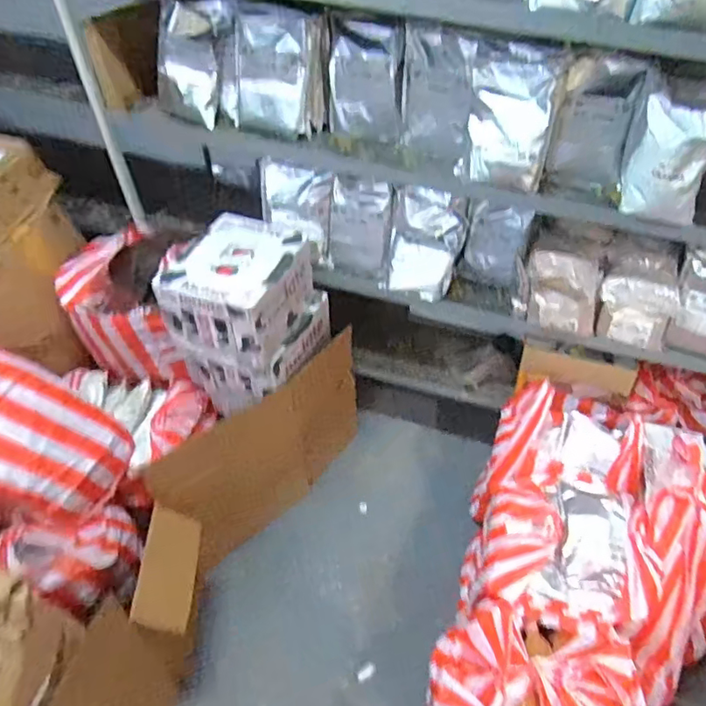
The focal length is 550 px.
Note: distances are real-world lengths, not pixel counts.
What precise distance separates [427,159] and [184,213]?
804 millimetres

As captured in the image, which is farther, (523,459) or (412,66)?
(523,459)

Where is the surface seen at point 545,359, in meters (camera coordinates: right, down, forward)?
(0.555, 0.020, 1.483)

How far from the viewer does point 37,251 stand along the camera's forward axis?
1.554 metres

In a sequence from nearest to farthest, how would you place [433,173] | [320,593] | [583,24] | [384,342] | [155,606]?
[583,24], [155,606], [433,173], [320,593], [384,342]

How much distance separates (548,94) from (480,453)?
1057 millimetres

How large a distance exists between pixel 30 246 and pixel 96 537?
0.741 meters

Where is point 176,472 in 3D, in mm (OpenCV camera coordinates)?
(-404, 286, 1411)

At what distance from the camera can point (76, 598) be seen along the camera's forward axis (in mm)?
1300

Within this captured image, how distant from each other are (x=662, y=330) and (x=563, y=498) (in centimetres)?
48.4

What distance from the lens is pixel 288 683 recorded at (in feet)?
4.569

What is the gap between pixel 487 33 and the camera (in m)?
1.144

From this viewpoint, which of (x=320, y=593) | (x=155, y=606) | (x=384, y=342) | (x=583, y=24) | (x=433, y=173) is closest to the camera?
(x=583, y=24)

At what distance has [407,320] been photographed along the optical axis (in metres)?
1.768

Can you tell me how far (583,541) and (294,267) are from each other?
0.944m

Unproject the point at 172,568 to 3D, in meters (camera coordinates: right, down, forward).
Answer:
(-0.381, 0.477, 1.310)

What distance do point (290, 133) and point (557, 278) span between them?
0.746m

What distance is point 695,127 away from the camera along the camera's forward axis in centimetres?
93.7

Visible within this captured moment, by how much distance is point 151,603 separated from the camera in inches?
49.02

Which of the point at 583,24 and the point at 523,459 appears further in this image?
the point at 523,459

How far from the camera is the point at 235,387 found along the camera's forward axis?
1.494 meters

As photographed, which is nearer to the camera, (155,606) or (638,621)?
(638,621)

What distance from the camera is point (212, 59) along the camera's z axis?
1415 mm
